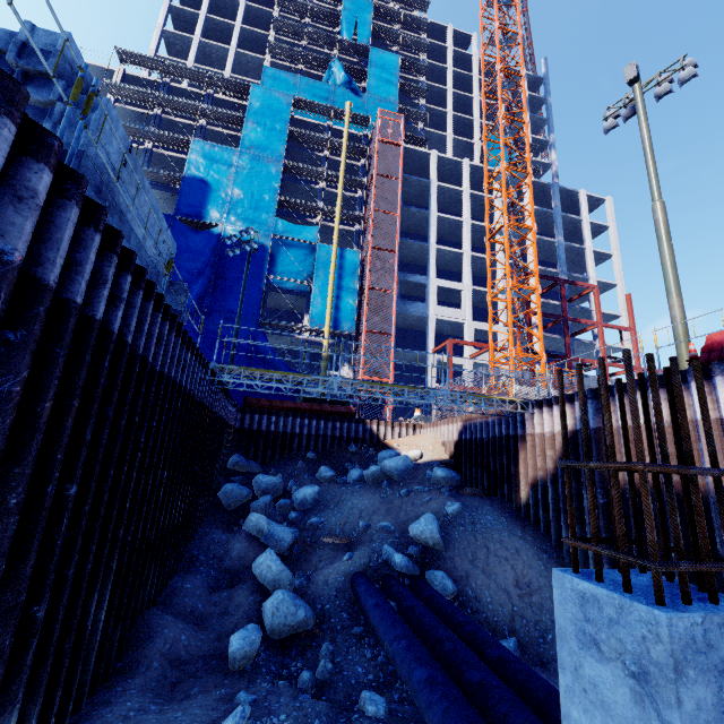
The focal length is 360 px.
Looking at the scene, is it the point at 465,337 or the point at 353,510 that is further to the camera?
the point at 465,337

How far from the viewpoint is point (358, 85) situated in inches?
1800

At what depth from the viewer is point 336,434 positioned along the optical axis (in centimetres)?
2280

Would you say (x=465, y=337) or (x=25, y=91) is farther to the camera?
(x=465, y=337)

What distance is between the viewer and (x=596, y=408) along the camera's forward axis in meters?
11.2

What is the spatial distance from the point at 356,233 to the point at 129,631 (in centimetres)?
3413

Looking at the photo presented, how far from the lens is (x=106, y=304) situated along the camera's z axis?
15.9ft

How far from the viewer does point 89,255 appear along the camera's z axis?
13.5ft

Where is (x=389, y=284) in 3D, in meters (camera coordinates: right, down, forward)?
(2.45, -6.86, 32.06)

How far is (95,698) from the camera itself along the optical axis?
572cm

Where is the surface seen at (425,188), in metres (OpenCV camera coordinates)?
(7.23, -19.64, 40.94)

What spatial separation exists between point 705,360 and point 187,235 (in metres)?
32.5

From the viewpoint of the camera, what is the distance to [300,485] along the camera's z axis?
19062 millimetres

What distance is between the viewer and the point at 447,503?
561 inches

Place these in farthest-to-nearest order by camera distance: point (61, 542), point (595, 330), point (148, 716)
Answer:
1. point (595, 330)
2. point (148, 716)
3. point (61, 542)

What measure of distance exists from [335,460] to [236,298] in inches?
637

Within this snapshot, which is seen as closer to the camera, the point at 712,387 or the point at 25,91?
the point at 25,91

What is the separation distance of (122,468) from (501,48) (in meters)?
42.5

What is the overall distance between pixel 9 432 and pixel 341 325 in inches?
1106

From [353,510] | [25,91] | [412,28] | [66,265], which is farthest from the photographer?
[412,28]

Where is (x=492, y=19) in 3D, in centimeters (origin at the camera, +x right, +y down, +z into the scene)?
(1174, -3075, 3253)

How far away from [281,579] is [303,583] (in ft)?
4.32

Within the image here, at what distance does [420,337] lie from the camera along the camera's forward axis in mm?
39375
